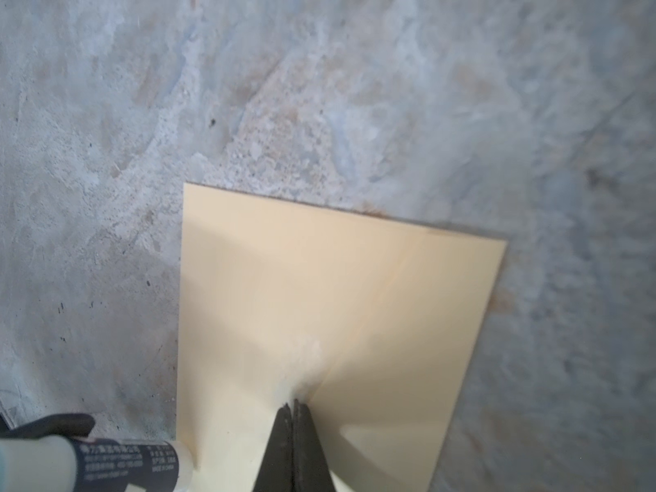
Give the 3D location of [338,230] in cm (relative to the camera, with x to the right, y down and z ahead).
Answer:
(0.3, -0.4, 8.3)

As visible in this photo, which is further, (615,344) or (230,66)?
(230,66)

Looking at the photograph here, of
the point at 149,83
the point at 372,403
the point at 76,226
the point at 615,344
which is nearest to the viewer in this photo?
the point at 615,344

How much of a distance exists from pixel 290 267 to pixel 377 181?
3.7cm

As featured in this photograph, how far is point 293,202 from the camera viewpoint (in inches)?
3.51

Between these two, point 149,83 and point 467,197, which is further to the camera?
point 149,83

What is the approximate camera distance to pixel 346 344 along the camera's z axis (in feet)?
0.28

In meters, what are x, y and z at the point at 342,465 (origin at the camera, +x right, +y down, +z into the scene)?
(0.005, 0.068, 0.088)

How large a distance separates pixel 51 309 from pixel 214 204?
0.20m

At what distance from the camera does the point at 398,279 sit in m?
0.08

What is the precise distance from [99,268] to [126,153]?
0.07m

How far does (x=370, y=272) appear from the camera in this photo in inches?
3.16

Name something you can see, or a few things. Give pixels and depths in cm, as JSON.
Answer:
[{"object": "envelope", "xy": [339, 289], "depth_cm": 8.5}]

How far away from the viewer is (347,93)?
79 mm

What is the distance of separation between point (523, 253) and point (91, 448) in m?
0.13

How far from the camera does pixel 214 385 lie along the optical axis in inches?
4.44

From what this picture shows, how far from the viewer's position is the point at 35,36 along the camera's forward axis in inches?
6.04

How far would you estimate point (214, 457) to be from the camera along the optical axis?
11.6cm
